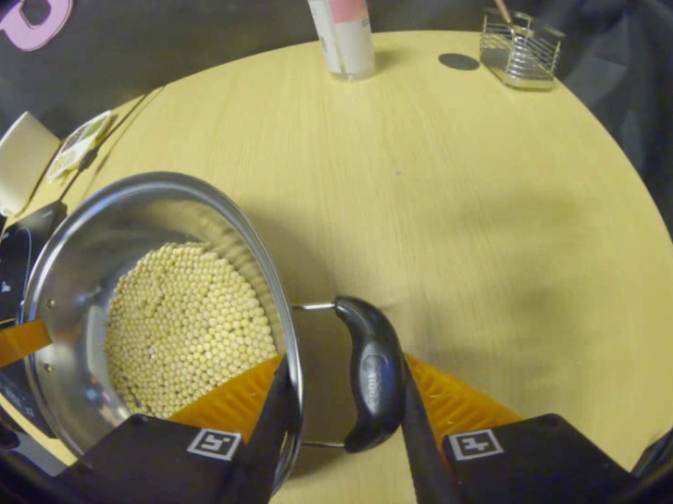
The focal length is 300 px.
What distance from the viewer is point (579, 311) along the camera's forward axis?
165 mm

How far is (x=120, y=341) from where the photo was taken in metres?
0.210

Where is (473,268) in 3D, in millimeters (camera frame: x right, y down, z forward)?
(98, 14, 196)

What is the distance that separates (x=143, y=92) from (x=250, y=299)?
0.577m

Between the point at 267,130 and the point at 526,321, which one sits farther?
the point at 267,130

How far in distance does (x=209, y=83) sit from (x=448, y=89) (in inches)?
14.68

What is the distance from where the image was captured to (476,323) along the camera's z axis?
18.0 centimetres

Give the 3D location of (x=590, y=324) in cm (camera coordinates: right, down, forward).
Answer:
(19.2, 6.5, 15.9)

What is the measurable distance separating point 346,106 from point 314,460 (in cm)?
37.0

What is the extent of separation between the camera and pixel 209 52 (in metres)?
0.385

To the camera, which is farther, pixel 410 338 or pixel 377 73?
pixel 377 73

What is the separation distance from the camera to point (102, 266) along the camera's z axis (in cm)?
21.7

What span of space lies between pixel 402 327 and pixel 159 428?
15.9 cm

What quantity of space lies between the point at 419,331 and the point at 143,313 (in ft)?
0.750

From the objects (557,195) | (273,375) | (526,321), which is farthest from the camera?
(557,195)

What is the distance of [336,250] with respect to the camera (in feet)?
0.726

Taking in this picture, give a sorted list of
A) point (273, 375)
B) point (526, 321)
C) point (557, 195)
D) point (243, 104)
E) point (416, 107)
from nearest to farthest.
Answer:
1. point (273, 375)
2. point (526, 321)
3. point (557, 195)
4. point (416, 107)
5. point (243, 104)

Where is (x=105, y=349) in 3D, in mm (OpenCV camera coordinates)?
(-223, 108, 207)

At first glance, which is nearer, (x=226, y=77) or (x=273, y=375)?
(x=273, y=375)

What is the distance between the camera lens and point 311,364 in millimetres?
187

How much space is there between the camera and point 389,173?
0.243 m

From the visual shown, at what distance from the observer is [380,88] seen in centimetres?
29.8

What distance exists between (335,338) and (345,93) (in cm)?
29.7
